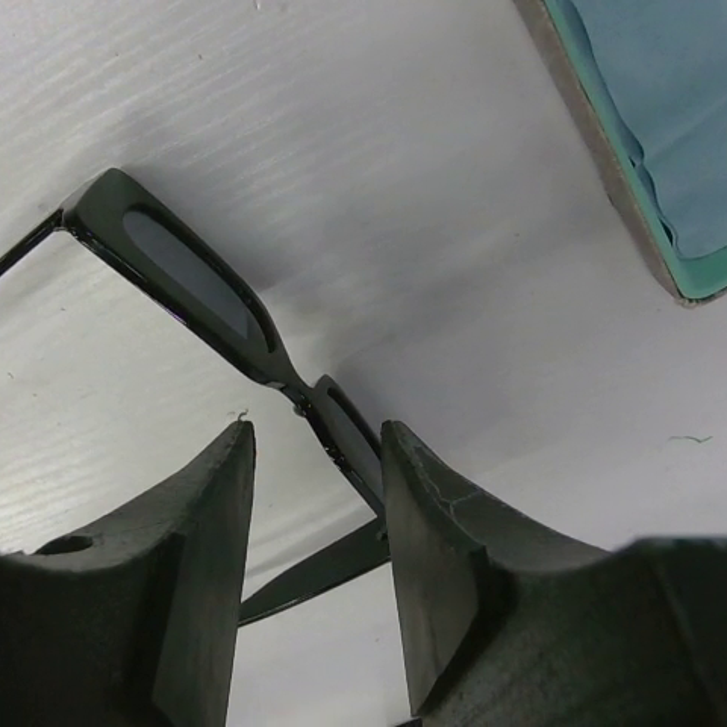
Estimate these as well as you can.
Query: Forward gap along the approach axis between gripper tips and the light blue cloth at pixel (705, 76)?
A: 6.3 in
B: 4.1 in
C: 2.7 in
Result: C: 2.7 in
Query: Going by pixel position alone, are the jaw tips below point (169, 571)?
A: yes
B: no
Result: B: no
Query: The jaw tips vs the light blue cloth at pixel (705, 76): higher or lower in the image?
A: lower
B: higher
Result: A: lower
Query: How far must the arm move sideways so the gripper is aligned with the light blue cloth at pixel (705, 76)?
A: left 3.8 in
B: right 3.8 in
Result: B: right 3.8 in
